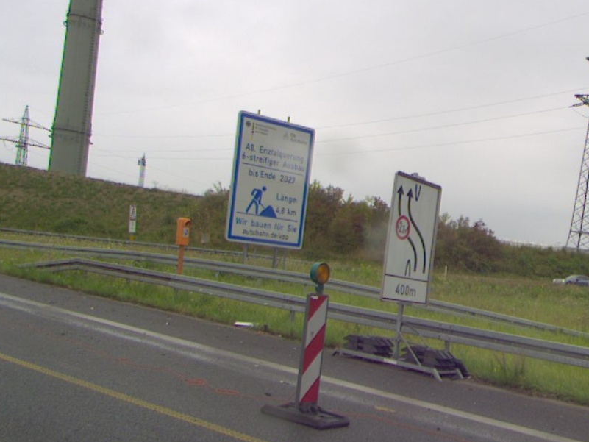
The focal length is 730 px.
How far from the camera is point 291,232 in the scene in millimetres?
26414

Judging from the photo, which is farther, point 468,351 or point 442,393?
point 468,351

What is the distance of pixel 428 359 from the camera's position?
11114mm

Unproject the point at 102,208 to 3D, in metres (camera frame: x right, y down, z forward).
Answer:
(-15.92, -0.83, 67.94)

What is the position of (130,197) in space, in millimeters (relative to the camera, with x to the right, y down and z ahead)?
(-13958, -1826, 69699)

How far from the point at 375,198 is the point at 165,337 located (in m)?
56.3

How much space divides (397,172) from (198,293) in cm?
887

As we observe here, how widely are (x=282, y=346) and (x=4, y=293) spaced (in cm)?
681

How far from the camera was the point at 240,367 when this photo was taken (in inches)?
389

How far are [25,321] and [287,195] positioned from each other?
1474 cm

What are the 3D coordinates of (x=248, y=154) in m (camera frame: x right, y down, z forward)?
(-1.42, -2.10, 25.41)

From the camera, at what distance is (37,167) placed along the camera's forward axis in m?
74.5

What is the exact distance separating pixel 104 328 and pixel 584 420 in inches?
306

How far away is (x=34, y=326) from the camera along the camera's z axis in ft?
38.7

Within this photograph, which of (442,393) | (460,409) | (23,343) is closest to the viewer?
(460,409)

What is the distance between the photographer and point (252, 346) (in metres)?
12.3

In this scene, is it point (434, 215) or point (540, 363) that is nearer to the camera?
point (434, 215)

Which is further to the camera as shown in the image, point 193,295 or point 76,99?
point 76,99

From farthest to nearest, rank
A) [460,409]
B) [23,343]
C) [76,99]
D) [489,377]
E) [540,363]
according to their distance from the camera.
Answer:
[76,99]
[540,363]
[489,377]
[23,343]
[460,409]

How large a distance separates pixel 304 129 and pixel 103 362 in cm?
1809

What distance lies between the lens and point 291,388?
8666 millimetres

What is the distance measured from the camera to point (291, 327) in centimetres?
1457

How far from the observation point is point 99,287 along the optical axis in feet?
63.7
